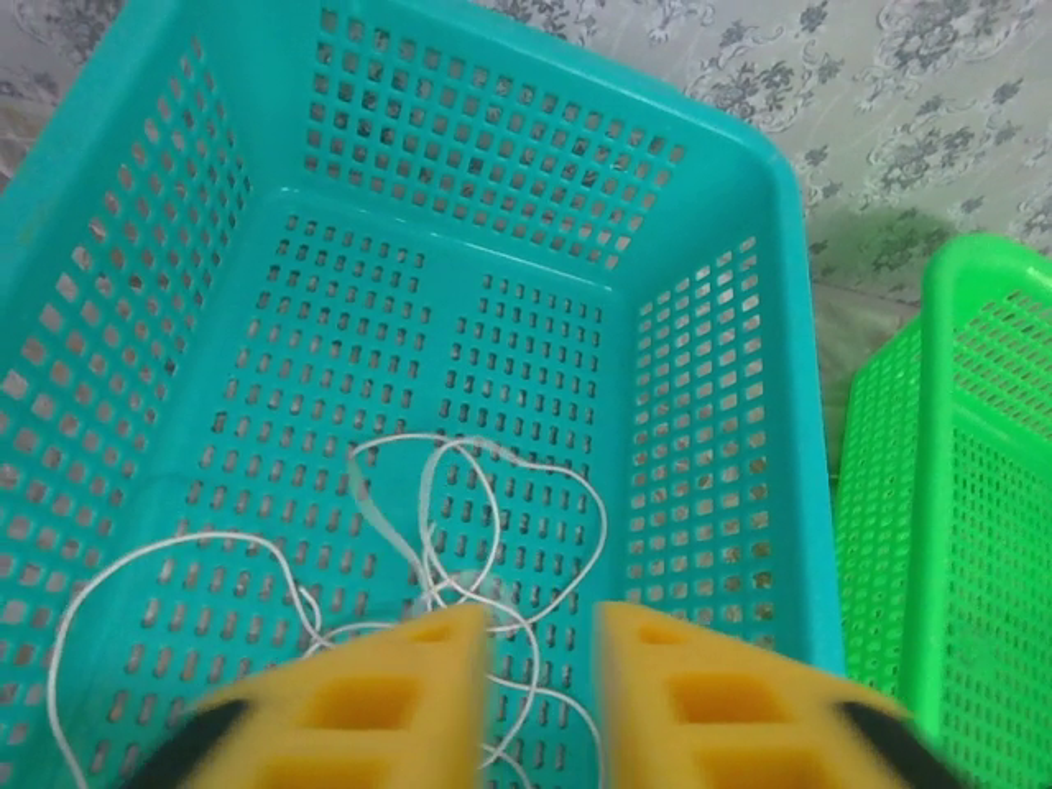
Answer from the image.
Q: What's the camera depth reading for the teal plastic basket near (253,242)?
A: 295 millimetres.
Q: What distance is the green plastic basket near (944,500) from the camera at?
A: 256 millimetres.
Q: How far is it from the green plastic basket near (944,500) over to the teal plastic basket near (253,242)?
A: 316 millimetres.
